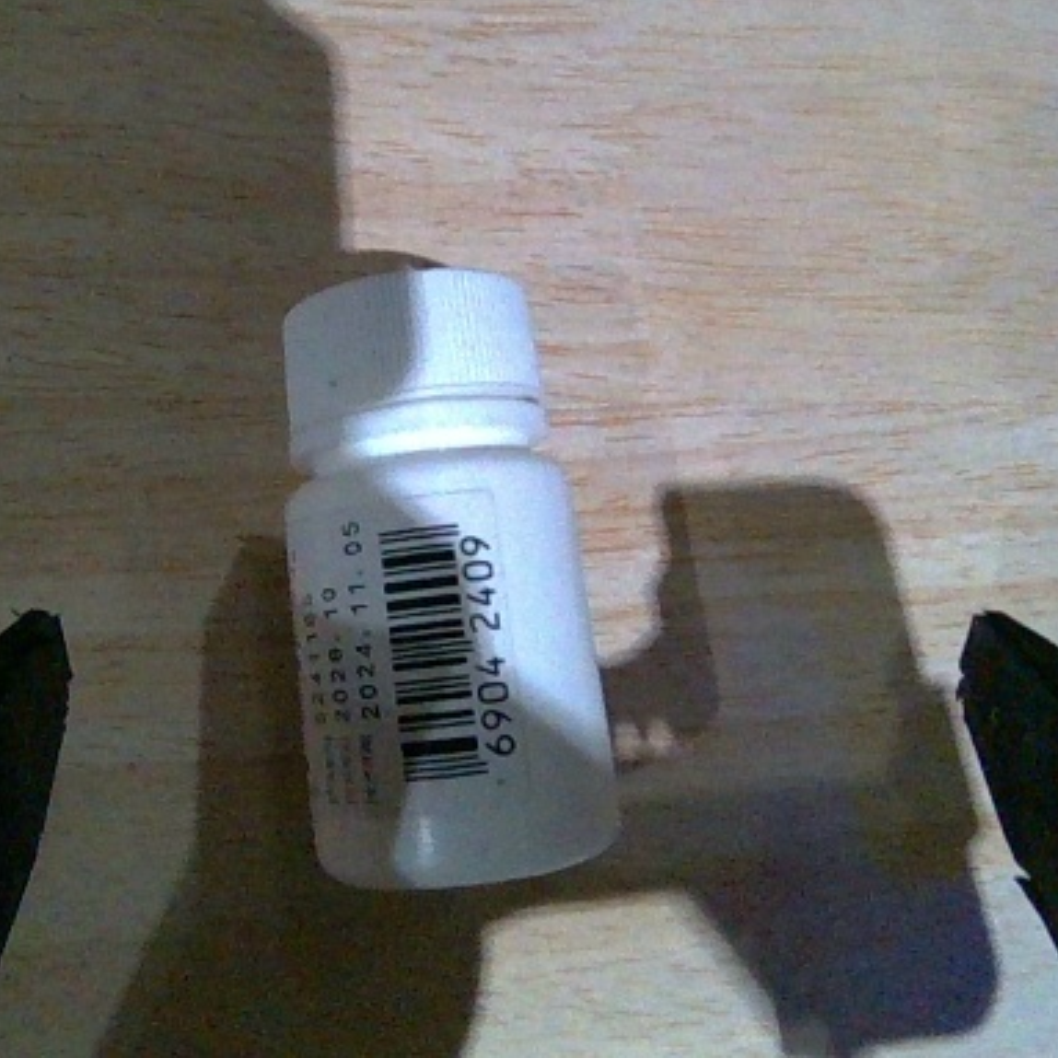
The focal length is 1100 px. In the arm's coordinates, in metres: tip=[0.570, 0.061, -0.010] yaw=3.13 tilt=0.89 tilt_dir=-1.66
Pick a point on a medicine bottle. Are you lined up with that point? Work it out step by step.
Medicine bottle: pixel (440, 587)
Where the gripper would land if it went straight down: (504, 654)
Offset right in the picture ≈ -0.007 m
Offset up in the picture ≈ 0.005 m
Picture right, in the arm's axes = (cos(yaw), sin(yaw)) = (cos(3.13), sin(3.13)) = (-1.000, 0.012)
Picture up, in the arm's axes = (-sin(yaw), cos(yaw)) = (-0.012, -1.000)
Move = offset right · picture right + offset up · picture up = -0.007 · (-1.000, 0.012) + 0.005 · (-0.012, -1.000) = (0.007, -0.005) m
New position = tip + move = (0.570, 0.061) + (0.007, -0.005) = (0.577, 0.056) m
Distance to move = √(0.007² + (-0.005)²) = 0.009 m
Lined up (within 0.02 m)? 0.009 < 0.02, so yes
